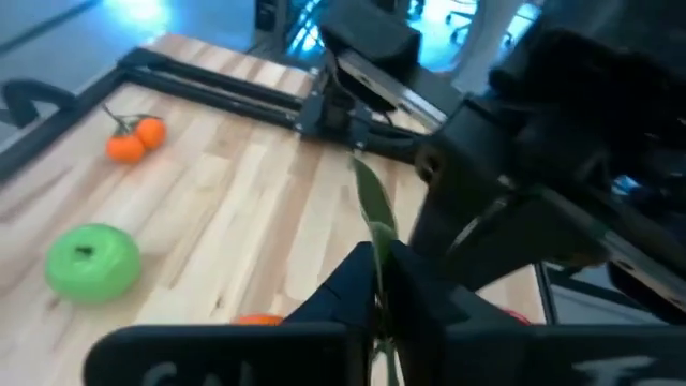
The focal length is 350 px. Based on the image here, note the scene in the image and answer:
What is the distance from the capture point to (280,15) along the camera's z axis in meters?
2.231

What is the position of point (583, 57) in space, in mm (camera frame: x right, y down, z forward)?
(66, -39, 95)

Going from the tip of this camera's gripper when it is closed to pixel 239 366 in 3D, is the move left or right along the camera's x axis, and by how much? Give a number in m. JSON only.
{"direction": "left", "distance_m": 0.021}

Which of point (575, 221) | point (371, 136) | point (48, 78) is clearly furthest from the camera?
point (48, 78)

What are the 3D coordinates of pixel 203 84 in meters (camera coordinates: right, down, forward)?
(-0.257, -0.202, 0.620)

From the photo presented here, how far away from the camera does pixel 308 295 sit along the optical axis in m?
0.422

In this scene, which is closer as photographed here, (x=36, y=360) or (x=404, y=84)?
(x=404, y=84)

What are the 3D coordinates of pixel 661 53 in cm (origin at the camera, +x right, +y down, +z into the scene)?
(7.1, -3.2, 7.7)

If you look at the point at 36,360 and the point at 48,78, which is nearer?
the point at 36,360

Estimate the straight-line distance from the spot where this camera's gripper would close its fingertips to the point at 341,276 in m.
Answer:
0.032

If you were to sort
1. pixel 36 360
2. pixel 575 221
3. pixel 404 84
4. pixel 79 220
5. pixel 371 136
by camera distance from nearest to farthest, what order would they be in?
pixel 575 221 → pixel 404 84 → pixel 36 360 → pixel 79 220 → pixel 371 136

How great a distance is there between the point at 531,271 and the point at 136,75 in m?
0.721

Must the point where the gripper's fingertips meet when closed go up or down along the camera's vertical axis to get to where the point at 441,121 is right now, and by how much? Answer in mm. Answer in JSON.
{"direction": "up", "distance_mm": 46}

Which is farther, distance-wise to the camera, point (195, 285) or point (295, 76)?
point (295, 76)

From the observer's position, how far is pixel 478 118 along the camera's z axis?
0.389 feet

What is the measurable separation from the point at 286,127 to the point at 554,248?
1.785 feet

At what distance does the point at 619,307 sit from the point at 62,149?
2.115m

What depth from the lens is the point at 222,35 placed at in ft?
7.891

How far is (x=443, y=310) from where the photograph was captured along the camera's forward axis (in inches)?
2.49

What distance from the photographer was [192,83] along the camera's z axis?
2.011 feet

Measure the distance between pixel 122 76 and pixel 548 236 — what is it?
0.682 meters

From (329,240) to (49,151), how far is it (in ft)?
1.310

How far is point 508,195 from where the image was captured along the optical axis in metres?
0.114

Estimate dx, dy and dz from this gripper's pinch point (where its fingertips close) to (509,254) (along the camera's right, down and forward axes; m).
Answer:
(0.046, 0.001, 0.009)

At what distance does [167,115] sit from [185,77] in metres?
0.099

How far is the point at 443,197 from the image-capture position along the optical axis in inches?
4.81

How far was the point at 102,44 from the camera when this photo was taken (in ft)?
6.759
